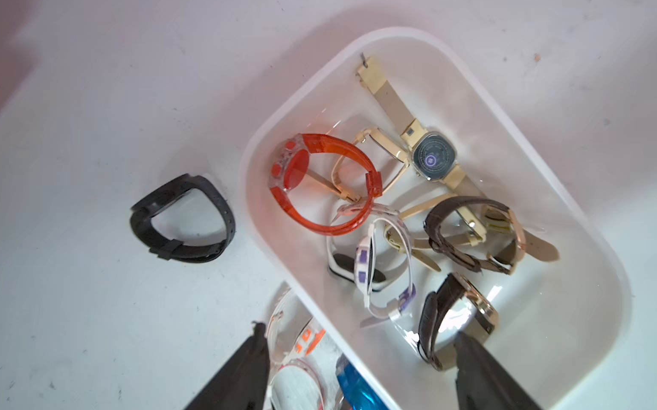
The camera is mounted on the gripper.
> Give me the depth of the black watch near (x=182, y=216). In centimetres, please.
25.8
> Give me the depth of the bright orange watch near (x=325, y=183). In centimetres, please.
23.3
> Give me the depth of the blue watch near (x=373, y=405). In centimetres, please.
19.6
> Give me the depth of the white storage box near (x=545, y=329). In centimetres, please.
21.3
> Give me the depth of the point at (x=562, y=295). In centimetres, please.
21.7
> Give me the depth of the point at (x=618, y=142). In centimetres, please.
21.2
